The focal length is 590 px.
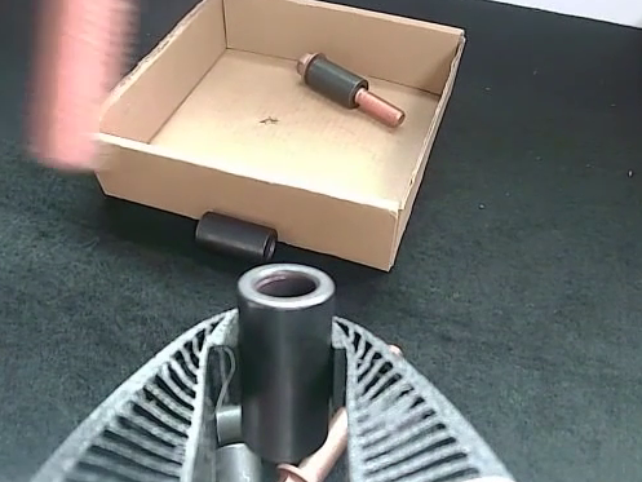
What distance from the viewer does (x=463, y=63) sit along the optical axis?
40.0cm

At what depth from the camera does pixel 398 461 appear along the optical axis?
0.088m

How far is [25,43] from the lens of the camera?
1.393ft

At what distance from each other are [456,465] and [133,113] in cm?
27.2

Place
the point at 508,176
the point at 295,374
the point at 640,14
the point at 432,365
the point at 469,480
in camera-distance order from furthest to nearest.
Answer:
the point at 640,14
the point at 508,176
the point at 432,365
the point at 295,374
the point at 469,480

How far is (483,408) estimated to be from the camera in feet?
0.782

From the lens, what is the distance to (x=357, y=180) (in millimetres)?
319

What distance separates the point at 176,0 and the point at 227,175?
0.820 ft

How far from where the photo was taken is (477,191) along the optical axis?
31.8cm

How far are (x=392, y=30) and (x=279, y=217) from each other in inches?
5.80

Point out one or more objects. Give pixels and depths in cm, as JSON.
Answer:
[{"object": "upright dark sleeve", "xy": [283, 358], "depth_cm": 11.3}, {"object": "bolt", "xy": [309, 474], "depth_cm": 20.6}, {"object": "box", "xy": [243, 195], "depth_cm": 27.0}]

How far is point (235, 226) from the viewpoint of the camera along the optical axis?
27.8cm

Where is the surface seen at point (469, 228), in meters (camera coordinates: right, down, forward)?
(0.075, -0.007, 0.301)

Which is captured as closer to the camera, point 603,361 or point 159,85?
point 603,361

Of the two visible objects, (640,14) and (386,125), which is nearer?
(386,125)

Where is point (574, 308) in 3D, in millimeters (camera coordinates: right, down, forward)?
(114, 30, 270)

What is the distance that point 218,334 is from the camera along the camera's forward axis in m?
0.117

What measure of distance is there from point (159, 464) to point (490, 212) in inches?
9.94
